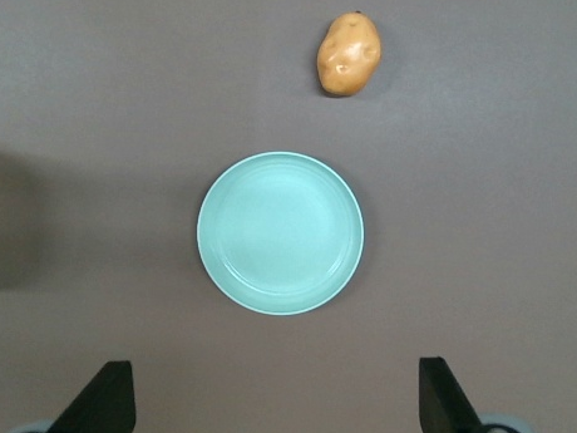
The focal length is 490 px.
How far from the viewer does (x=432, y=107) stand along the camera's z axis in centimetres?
56.7

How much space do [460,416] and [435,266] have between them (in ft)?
1.693

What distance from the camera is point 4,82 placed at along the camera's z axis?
59.1cm

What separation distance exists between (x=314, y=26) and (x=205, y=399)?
0.491 m

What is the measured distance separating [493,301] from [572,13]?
36.2cm

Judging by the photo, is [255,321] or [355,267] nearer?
[355,267]

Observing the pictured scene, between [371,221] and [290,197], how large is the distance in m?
0.105

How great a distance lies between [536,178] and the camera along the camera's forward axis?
1.886ft

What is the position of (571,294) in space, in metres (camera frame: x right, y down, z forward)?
(0.358, 0.099, 0.598)

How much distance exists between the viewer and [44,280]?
0.632 metres

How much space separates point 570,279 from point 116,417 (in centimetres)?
61.2

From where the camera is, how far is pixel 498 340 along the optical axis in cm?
61.3

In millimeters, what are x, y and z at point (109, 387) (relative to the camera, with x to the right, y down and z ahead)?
(-45, 43, 127)

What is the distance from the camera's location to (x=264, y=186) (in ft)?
1.919

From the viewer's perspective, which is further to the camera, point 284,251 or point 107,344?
point 107,344

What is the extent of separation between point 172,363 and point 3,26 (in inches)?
18.25

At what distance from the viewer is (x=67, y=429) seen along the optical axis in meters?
0.110

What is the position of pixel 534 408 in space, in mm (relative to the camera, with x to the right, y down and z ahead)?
(322, 250, 626)

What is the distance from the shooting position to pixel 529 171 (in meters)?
0.574

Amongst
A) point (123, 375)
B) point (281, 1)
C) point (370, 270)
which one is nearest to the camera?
point (123, 375)

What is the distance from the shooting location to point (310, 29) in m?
0.559

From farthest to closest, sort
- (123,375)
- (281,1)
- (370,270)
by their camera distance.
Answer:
(370,270)
(281,1)
(123,375)
